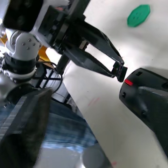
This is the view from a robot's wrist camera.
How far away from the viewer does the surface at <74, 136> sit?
Looking through the camera, the surface at <74, 136> is about 80.5 centimetres away.
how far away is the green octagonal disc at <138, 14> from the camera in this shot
The green octagonal disc at <138, 14> has a depth from the camera of 25.6 centimetres.
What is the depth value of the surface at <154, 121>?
The camera sees the surface at <154, 121> at a depth of 8.5 centimetres.
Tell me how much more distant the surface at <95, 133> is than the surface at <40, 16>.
The surface at <95, 133> sits deeper in the scene than the surface at <40, 16>, by 9.5 centimetres.
